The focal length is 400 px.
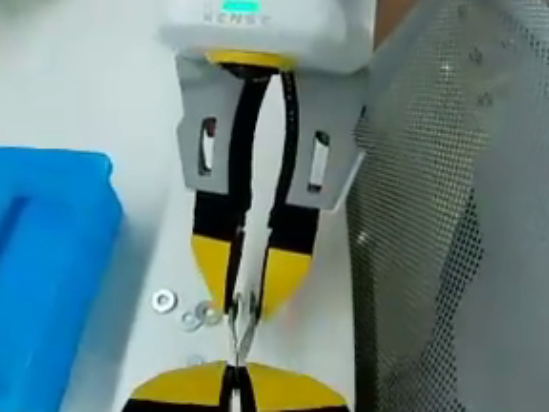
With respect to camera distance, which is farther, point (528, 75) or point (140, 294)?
point (140, 294)

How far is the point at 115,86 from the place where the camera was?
0.356 meters

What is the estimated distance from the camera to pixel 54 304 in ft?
0.594

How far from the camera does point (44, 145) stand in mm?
312

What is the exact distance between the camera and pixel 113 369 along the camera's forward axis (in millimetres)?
206

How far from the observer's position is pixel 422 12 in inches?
9.94

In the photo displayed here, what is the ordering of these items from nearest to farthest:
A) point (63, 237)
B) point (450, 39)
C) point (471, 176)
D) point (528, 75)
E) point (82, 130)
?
point (528, 75)
point (471, 176)
point (450, 39)
point (63, 237)
point (82, 130)

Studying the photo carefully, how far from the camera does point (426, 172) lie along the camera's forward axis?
0.237 metres

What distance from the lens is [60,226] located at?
260 millimetres

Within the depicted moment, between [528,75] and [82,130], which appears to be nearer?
[528,75]

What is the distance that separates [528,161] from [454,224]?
2.19 inches

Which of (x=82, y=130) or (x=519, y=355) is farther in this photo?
(x=82, y=130)

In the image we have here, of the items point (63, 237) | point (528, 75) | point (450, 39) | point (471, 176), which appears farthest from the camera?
point (63, 237)

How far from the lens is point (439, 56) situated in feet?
0.776

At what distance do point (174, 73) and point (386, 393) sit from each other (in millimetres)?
325

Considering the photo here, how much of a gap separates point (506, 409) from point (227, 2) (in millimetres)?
190

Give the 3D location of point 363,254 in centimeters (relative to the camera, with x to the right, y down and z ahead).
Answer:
(6.1, 3.4, 27.3)

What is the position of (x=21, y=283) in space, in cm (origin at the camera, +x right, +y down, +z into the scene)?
(-17.0, 5.7, 23.3)

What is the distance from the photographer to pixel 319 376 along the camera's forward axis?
8.10 inches

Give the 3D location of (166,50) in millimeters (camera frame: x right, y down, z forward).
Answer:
(-112, -162, 387)

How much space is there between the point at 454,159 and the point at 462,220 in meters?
0.037

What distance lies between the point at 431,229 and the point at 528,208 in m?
0.066

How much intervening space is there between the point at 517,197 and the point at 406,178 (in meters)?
0.087
